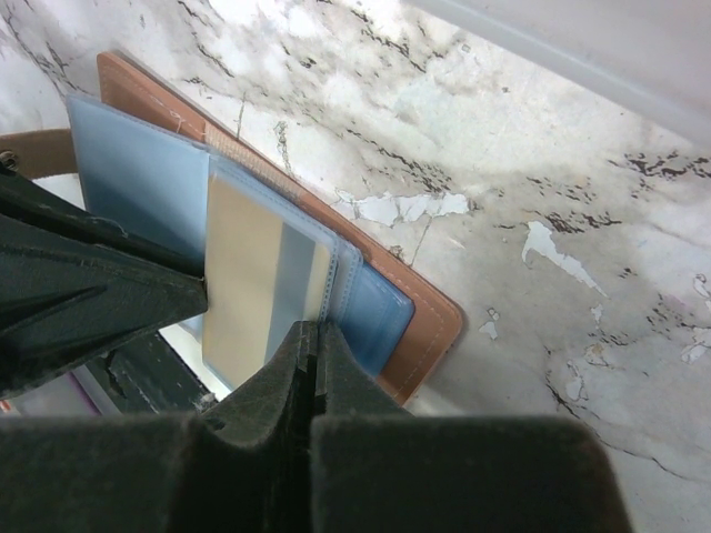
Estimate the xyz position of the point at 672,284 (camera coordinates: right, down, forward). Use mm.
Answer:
(60, 3, 92)

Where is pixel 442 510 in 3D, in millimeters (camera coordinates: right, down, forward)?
(5, 15, 30)

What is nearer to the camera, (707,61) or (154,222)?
(707,61)

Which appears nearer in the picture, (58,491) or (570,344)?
(58,491)

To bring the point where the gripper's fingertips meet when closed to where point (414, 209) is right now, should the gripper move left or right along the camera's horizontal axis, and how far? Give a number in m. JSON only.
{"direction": "right", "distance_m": 0.025}

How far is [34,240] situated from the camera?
14.4cm

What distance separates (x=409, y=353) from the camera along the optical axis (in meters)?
0.138

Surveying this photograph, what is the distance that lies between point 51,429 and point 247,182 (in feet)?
0.405

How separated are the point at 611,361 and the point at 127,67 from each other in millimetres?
177

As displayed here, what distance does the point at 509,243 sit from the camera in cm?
10.9

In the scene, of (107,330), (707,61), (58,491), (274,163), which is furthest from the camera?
(107,330)

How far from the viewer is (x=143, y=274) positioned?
0.530ft

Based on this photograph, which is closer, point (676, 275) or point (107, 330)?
point (676, 275)

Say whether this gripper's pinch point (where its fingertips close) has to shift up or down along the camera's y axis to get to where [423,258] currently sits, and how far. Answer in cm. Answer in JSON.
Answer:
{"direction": "up", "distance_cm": 2.2}

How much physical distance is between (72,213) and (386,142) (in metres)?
0.116

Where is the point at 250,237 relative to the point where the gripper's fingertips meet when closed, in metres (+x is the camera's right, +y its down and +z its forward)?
(-0.023, -0.029, 0.005)

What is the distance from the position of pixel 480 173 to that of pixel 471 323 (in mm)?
39

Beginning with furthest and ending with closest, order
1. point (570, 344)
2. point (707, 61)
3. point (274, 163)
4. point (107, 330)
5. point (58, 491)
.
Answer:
point (107, 330) → point (274, 163) → point (570, 344) → point (707, 61) → point (58, 491)

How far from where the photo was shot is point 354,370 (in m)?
0.100

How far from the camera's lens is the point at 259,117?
0.142 metres

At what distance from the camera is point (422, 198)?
119mm

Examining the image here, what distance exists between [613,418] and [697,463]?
0.017m

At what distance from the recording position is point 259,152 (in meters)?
0.148

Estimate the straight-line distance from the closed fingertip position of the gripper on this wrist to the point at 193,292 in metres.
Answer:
0.055

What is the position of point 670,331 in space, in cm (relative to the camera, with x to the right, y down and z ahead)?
(6.2, 1.3, 9.6)

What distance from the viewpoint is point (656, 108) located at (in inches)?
3.27

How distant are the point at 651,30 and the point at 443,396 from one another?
0.328 ft
